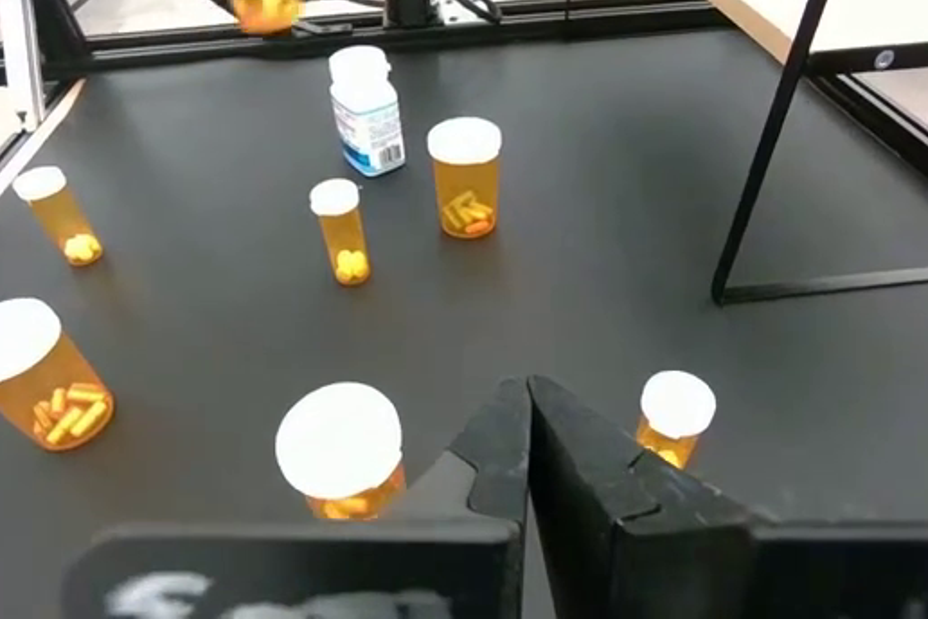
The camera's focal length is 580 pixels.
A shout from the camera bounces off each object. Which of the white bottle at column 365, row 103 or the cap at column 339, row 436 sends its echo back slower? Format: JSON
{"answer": "the white bottle"}
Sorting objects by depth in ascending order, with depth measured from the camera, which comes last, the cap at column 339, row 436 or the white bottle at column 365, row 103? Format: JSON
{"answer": "the white bottle"}
